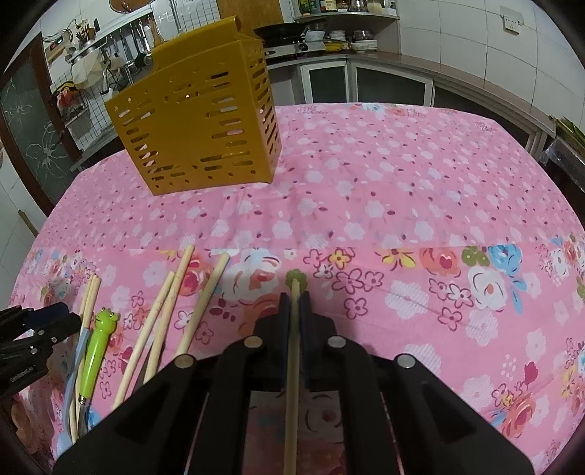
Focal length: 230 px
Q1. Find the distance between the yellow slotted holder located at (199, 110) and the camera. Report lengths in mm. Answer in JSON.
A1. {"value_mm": 148}

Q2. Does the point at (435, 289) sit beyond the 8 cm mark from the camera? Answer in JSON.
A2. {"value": true}

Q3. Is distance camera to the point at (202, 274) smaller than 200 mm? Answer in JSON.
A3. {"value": true}

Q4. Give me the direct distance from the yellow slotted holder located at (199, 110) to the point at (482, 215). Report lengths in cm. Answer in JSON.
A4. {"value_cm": 25.2}

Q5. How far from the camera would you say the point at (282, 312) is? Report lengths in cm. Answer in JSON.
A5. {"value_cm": 9.8}

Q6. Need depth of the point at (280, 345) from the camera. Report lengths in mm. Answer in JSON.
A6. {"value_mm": 76}

